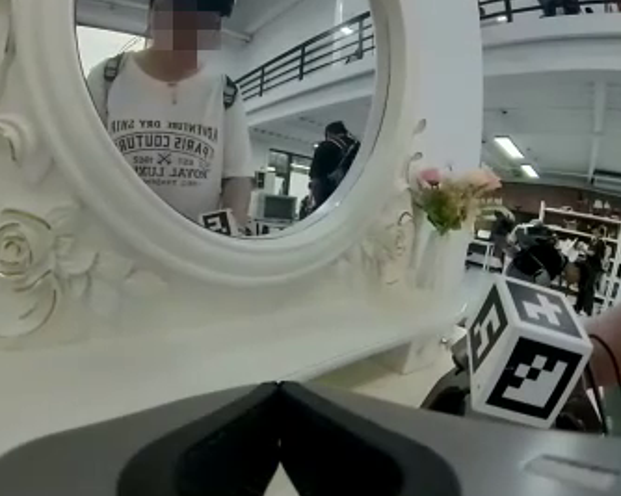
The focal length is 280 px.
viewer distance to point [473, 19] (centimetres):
70.1
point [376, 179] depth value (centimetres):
43.3
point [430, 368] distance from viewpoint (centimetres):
42.8
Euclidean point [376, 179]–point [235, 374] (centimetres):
34.5
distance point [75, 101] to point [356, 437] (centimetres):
27.5
